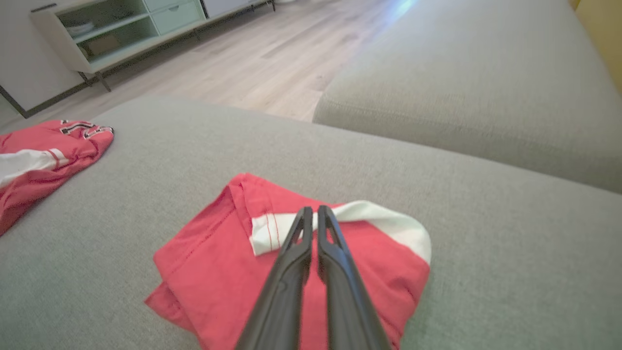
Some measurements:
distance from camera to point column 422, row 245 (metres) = 0.175
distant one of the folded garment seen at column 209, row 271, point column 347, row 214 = point column 347, row 214
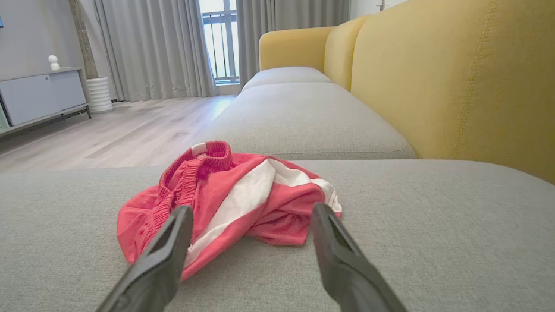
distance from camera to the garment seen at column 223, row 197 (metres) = 0.271
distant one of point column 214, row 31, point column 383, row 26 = point column 214, row 31
